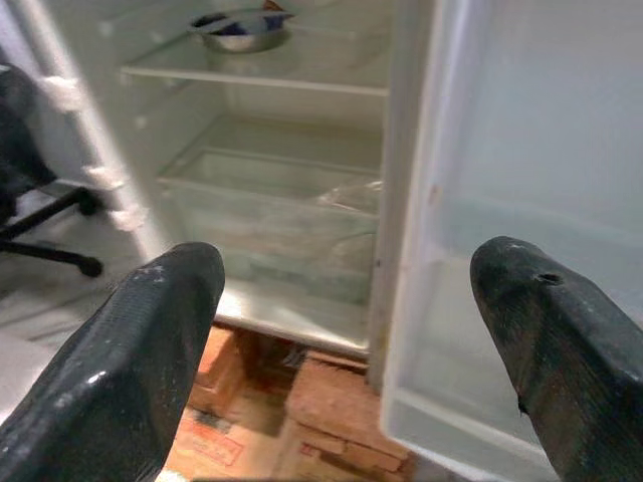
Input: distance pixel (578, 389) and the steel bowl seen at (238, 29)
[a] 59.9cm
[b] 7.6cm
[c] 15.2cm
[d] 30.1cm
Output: [a]
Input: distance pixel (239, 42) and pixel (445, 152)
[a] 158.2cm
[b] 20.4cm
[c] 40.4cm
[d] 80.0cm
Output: [c]
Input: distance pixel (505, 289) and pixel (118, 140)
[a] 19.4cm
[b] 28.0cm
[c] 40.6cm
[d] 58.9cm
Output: [d]
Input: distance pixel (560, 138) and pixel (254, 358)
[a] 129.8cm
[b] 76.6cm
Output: [b]
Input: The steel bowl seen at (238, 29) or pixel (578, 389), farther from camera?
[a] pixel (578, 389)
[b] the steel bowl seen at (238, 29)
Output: [b]
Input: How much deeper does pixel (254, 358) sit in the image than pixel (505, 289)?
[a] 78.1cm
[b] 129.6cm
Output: [a]
